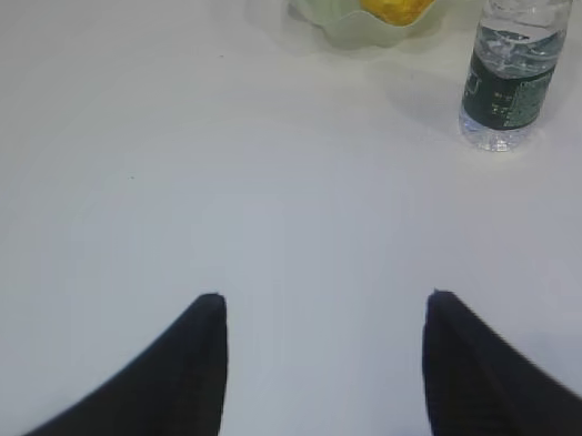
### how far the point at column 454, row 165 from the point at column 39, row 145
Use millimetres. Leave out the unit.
341

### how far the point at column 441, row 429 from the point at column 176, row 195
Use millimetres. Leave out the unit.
344

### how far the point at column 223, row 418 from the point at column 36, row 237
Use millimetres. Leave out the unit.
199

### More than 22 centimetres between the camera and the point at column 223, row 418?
Yes

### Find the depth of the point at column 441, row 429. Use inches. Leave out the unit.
4.2

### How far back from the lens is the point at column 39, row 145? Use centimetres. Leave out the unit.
46.7

